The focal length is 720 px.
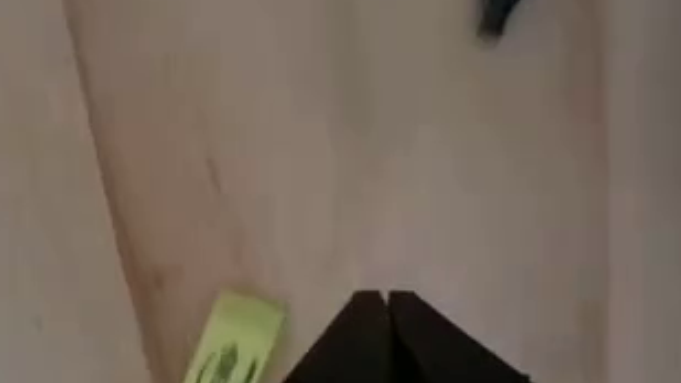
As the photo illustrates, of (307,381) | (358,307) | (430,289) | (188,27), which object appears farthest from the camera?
(430,289)

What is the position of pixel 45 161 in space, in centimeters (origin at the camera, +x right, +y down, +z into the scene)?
(-8.3, -0.8, 19.8)

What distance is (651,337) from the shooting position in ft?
0.711

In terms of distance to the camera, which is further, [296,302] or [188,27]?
[296,302]

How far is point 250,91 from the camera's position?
0.194 metres

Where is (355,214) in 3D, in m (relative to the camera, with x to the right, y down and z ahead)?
(0.004, 0.007, 0.204)

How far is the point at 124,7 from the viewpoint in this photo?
18.7cm

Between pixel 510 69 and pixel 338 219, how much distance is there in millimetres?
63

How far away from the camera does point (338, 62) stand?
19.2cm

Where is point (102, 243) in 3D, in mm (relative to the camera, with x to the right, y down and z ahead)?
(-69, 15, 205)

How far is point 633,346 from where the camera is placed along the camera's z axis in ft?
0.714

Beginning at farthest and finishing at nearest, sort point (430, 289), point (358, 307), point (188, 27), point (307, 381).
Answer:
point (430, 289) > point (188, 27) > point (358, 307) > point (307, 381)

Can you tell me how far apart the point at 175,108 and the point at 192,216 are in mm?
31

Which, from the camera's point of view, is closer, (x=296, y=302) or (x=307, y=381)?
(x=307, y=381)

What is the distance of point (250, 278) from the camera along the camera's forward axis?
209 mm

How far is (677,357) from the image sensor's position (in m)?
0.219

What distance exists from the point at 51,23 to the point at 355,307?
13.3 cm

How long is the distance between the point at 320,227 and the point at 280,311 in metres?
0.029

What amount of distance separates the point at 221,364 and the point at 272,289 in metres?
0.030

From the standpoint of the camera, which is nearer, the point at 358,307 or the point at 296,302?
the point at 358,307

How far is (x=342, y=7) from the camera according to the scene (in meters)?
0.188

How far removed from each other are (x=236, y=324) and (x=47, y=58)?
92mm

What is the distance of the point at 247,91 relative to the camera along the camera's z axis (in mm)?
194
